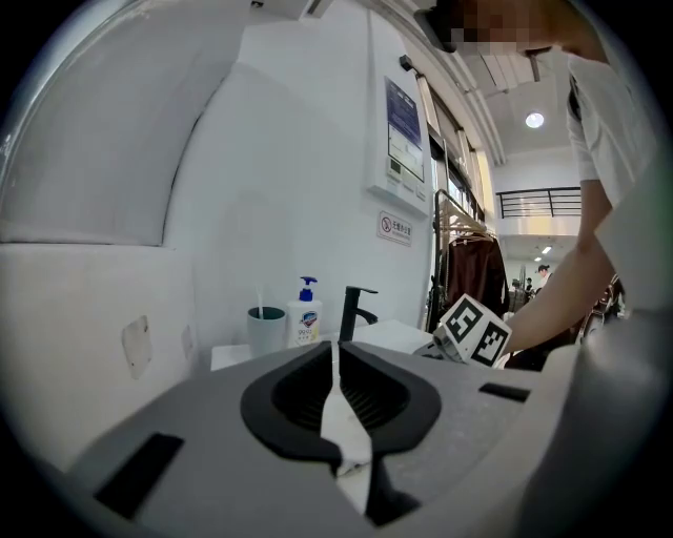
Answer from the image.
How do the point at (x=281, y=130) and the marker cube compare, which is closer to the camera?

the marker cube

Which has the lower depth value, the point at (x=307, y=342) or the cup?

the cup

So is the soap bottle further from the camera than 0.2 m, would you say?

yes

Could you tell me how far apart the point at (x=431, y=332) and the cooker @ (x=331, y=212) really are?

cooker not found

